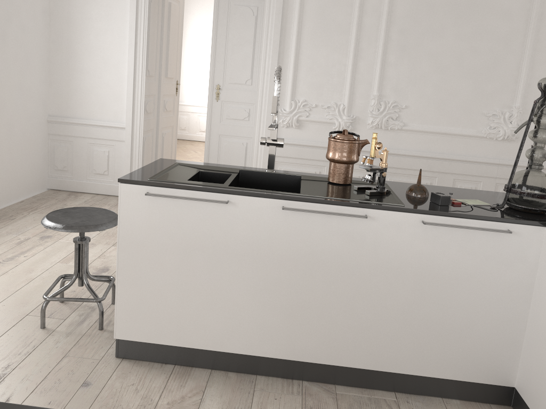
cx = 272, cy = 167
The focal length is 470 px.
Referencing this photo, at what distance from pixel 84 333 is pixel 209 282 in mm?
824

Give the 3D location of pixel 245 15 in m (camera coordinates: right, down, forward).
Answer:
(-0.31, -1.71, 5.34)

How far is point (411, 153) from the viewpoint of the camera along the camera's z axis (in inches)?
192

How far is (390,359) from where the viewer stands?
2173mm

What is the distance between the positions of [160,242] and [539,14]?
4.37m

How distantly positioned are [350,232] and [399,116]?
3047 millimetres

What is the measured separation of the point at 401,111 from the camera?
4.85m

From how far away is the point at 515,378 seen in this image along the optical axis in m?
2.15

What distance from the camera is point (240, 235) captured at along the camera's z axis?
6.97 feet

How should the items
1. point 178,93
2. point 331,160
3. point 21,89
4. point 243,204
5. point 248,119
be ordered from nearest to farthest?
1. point 243,204
2. point 331,160
3. point 21,89
4. point 248,119
5. point 178,93

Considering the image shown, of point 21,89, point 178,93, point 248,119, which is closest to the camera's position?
point 21,89

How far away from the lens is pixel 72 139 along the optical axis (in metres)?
5.14

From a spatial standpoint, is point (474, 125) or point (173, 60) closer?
point (474, 125)

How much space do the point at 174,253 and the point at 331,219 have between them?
734 mm

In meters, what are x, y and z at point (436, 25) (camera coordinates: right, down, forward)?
(1.63, -1.41, 4.69)

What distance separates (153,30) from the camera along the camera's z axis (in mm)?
5162

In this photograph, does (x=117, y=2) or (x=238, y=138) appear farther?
(x=238, y=138)

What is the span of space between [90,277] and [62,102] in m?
3.06

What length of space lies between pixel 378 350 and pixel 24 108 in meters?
4.12

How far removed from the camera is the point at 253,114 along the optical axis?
218 inches

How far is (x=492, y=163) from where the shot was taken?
15.9 feet

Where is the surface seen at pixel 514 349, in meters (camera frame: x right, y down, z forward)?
(1.09, 0.82, 2.12)
